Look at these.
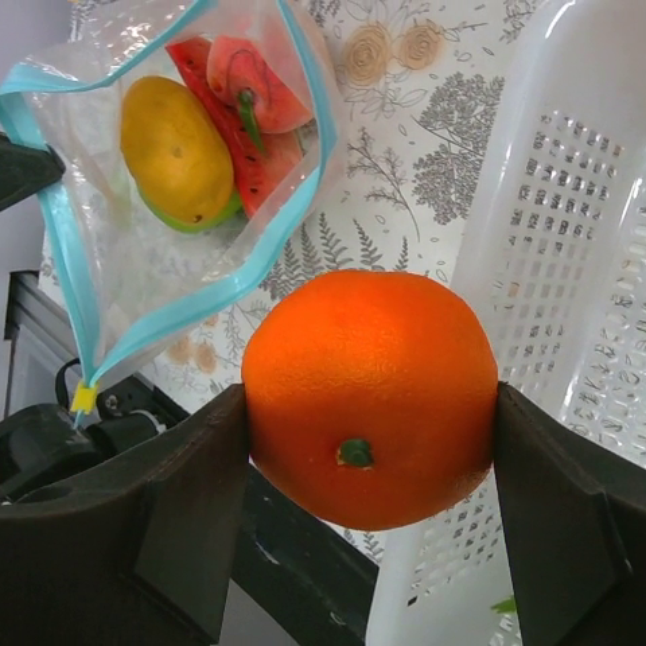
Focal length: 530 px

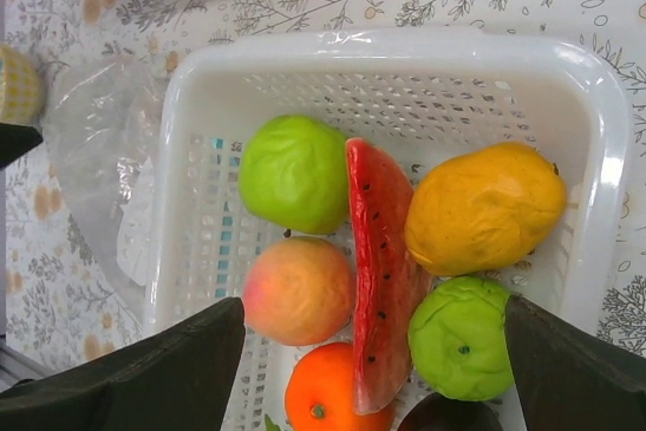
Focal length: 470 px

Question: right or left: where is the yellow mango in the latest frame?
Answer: Right.

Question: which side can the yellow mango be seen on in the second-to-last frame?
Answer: Left.

